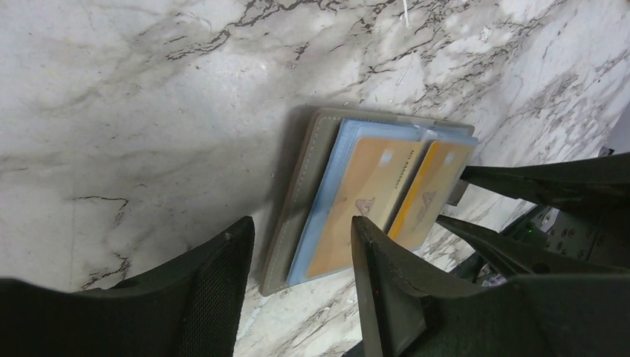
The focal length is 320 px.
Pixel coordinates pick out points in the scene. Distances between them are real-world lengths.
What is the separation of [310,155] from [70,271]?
0.098 meters

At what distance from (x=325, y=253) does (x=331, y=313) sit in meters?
0.100

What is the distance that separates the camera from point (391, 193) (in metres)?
0.181

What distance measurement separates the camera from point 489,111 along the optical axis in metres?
0.241

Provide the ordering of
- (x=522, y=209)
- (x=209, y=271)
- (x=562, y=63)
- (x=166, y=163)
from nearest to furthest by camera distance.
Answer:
(x=209, y=271) → (x=166, y=163) → (x=562, y=63) → (x=522, y=209)

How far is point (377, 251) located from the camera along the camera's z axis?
9.9 cm

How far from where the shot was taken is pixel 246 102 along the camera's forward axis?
4.72 inches

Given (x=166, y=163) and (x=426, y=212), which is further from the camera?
(x=426, y=212)

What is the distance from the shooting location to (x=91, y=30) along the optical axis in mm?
84

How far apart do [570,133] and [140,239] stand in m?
0.490

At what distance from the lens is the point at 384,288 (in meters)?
0.079

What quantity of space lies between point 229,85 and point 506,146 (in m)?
0.276

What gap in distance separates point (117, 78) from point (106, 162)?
2.7 centimetres

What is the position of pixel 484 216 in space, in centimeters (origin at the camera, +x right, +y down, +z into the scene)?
(18.8, 3.8, 36.1)

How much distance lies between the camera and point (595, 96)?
15.33 inches

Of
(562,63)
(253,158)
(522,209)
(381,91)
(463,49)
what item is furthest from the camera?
(522,209)

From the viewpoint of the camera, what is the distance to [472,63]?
0.643 feet

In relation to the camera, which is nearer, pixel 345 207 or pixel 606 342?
pixel 606 342

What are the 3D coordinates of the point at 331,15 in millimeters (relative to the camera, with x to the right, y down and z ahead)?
(5, -64, 123)

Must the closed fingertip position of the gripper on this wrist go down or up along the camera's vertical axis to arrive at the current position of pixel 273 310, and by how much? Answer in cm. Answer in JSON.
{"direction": "down", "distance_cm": 6.1}

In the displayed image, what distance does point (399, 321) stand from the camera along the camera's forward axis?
0.064 m

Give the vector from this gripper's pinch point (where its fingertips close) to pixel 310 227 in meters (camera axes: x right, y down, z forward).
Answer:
(0.003, 0.004, 0.008)

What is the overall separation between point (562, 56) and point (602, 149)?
0.462 meters

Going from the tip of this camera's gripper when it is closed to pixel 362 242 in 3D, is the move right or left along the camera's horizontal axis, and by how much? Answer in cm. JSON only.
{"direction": "right", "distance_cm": 2.3}

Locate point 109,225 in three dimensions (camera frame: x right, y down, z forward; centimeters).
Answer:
(-7.3, 1.5, 11.2)

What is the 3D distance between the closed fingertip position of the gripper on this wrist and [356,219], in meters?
0.027

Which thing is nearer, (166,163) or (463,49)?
(166,163)
